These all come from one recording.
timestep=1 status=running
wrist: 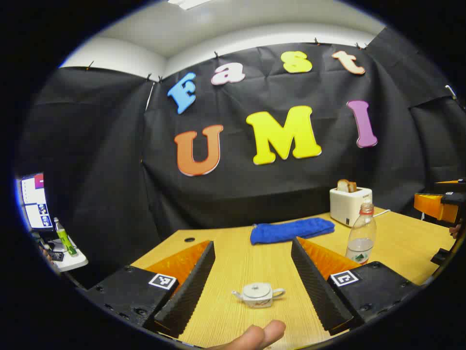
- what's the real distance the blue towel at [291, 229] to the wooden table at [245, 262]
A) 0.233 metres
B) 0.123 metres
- A
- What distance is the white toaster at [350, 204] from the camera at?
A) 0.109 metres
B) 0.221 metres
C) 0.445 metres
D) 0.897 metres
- C
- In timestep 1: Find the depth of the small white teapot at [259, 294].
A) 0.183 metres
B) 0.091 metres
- A
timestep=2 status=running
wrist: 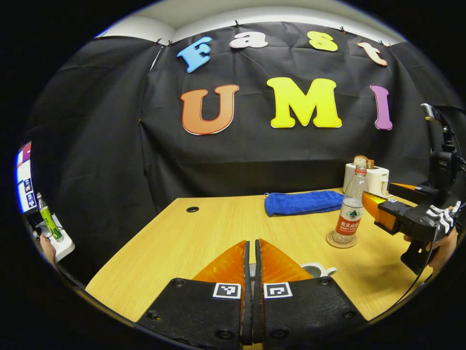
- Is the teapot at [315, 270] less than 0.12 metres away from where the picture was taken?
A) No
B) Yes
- A
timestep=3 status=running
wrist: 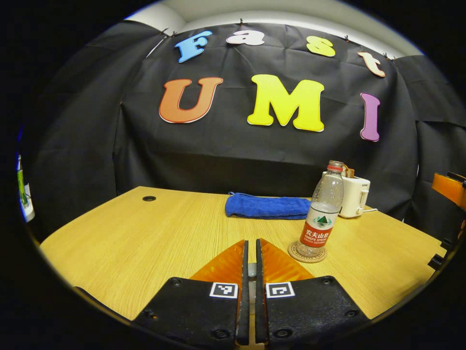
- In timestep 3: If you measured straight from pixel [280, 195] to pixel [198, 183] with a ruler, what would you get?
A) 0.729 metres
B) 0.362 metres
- B
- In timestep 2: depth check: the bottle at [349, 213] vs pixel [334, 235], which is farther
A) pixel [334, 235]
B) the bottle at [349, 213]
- A
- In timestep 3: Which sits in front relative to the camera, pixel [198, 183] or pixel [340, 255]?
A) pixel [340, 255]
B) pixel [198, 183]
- A
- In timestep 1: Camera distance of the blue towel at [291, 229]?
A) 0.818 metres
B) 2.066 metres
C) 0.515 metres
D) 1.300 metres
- C
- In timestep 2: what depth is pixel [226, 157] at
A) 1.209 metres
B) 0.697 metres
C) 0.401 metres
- B
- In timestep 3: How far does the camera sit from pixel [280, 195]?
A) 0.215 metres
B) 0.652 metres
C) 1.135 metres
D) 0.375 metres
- B
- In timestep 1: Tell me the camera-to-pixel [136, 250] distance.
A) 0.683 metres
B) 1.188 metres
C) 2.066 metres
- A
